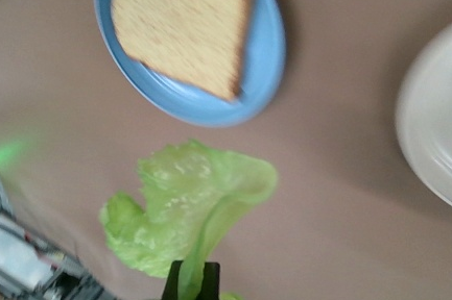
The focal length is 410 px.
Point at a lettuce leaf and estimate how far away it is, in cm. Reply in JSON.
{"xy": [188, 206], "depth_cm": 13.6}
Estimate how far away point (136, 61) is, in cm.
43.3
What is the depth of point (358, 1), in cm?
31.1
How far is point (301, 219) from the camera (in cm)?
49.3
